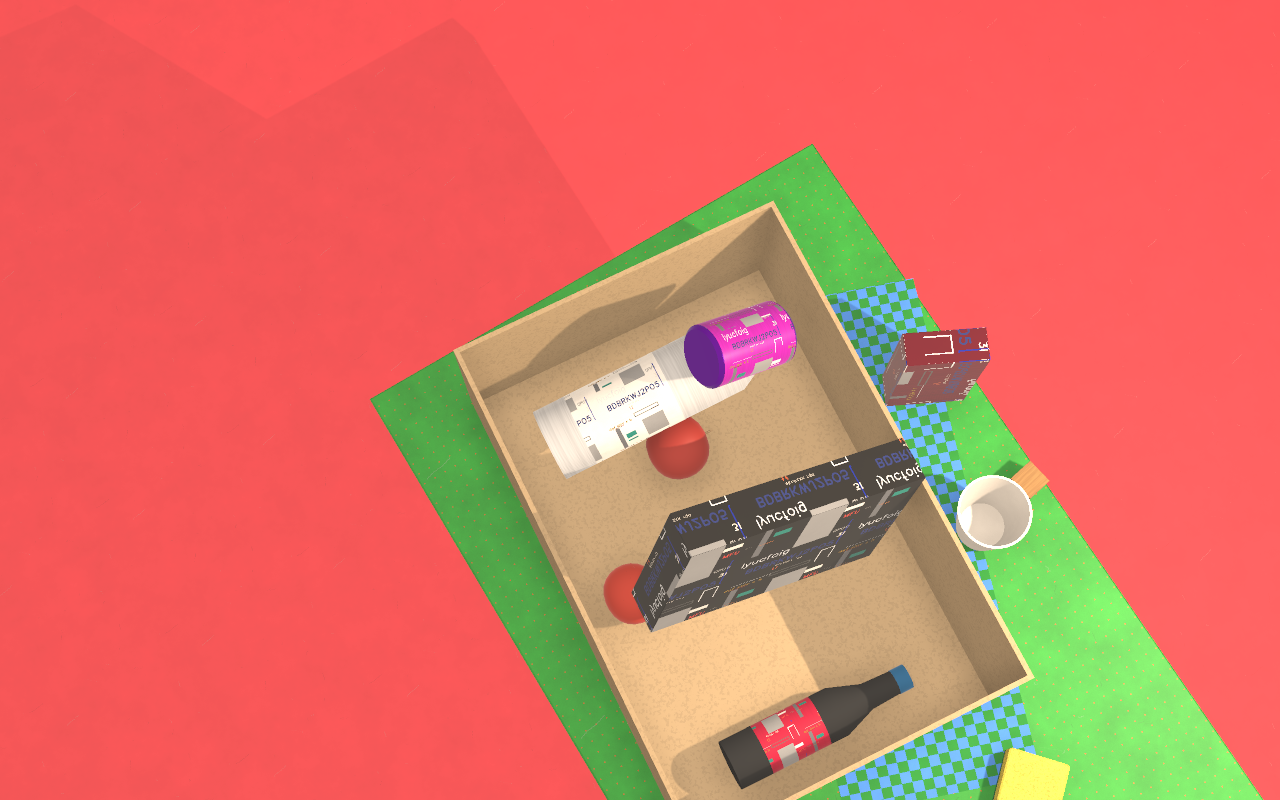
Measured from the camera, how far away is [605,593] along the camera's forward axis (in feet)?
6.760

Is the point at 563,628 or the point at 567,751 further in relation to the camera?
the point at 567,751

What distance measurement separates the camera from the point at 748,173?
294.9 cm

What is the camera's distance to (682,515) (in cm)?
182.4

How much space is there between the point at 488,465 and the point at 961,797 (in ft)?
2.241

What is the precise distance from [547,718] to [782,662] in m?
0.722

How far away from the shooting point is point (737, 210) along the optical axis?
2.241 meters

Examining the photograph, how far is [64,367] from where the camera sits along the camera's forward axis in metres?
2.862

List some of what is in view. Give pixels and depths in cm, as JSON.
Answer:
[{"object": "cup", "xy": [993, 513], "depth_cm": 213.4}, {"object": "block", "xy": [1030, 479], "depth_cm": 211.6}]

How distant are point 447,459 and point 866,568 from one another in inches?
20.61

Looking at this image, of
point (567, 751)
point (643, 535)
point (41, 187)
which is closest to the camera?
point (643, 535)

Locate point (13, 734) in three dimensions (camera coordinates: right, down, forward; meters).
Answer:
(-0.960, 0.512, 2.710)

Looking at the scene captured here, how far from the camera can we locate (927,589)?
6.927ft

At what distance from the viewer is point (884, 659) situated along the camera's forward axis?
209.0 centimetres

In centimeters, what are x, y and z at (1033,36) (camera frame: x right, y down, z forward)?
(67.0, -61.9, 301.4)

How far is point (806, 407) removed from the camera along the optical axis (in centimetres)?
217.0

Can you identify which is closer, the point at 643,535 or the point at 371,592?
the point at 643,535

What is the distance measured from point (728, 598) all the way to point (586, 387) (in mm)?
297
